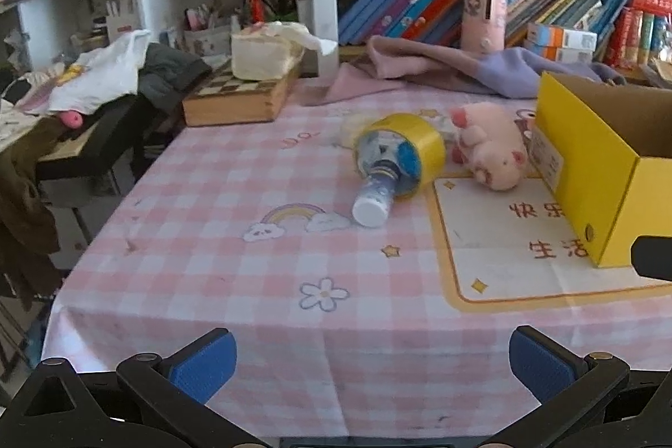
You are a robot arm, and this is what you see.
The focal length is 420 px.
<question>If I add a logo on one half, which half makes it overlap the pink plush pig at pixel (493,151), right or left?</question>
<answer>Right</answer>
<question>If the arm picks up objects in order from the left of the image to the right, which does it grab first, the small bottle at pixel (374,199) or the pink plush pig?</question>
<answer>The small bottle</answer>
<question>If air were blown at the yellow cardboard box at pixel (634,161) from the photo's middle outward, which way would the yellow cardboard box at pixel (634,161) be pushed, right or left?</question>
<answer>Right</answer>
